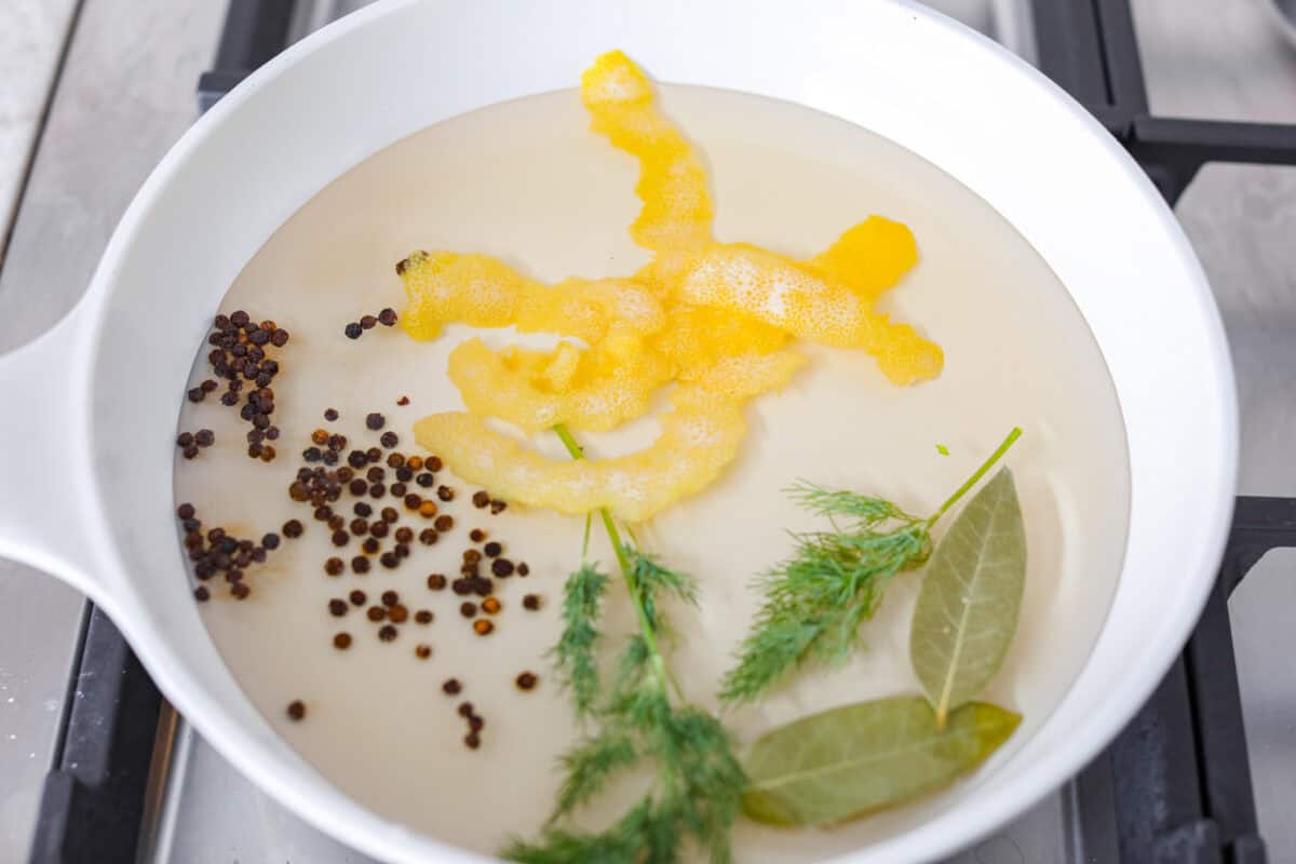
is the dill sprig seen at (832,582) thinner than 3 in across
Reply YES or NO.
YES.
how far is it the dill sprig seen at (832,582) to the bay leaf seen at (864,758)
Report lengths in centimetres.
4 cm.
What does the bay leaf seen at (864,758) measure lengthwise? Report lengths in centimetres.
7 cm.
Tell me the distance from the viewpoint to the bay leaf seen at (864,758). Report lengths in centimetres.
43 cm.
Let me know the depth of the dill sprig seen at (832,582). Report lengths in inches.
18 in.
